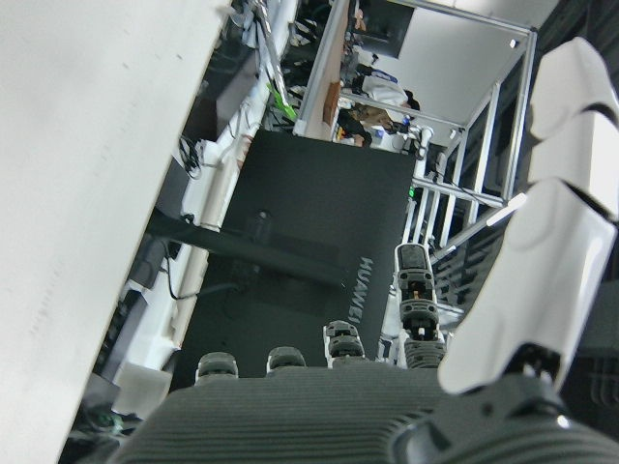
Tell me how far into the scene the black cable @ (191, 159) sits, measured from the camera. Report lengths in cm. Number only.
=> 80.6
